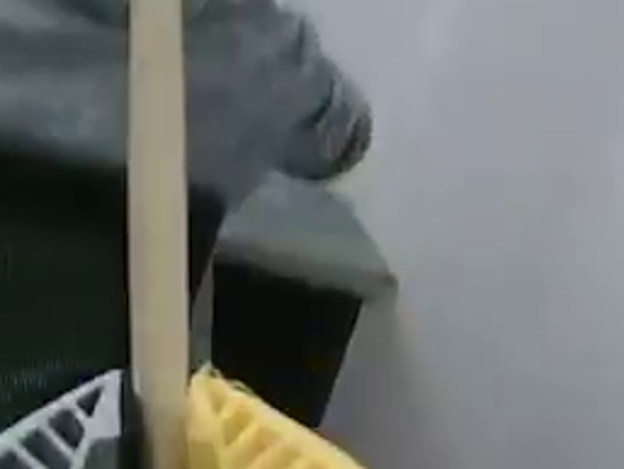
Along the camera's viewing axis, the spot at (613,134) is 1.32 m out.
distance from the spot at (613,134) to the spot at (370,37) is roughly 0.36 m
The spot at (583,110) lies at roughly 1.37 m from the camera.
The range from the camera to the spot at (353,20) is 1.51 m.
Along the camera's viewing axis, the spot at (370,37) is 1.51 m out.
